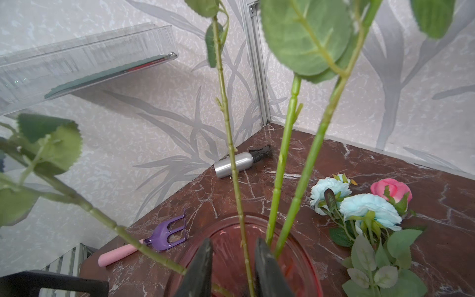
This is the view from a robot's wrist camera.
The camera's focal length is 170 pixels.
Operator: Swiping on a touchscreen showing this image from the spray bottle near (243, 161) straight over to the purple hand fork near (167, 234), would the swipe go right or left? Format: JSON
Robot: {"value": "left"}
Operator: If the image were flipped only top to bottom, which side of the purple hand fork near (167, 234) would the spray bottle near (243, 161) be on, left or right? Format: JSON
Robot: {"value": "right"}
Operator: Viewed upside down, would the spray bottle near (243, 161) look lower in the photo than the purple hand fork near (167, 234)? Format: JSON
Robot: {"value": "yes"}
